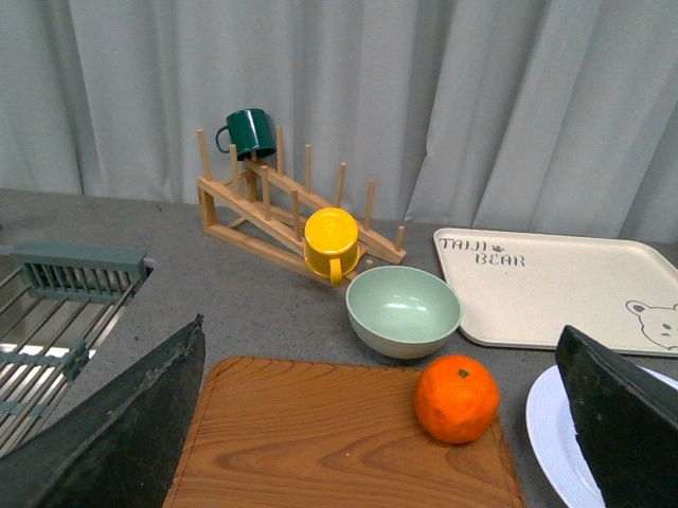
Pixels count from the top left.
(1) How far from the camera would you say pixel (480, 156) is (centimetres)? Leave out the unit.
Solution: 71.4
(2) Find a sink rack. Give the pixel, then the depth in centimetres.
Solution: (63, 307), 63.6cm
